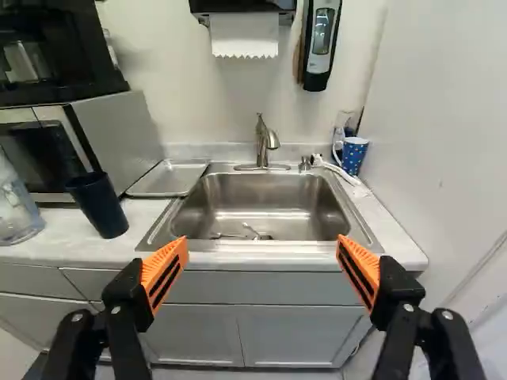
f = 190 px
Say which is nearer to the lens: the steel sink at column 270, row 210 or the blue dotted cup at column 355, row 156.
=> The blue dotted cup
How long is the dark cup at column 98, row 207, as best you can tell?
=> ~7.0 inches
Order the dark cup at column 98, row 207 and the shallow metal tray at column 167, row 178 by distance to the camera: which is closest?
=> The dark cup
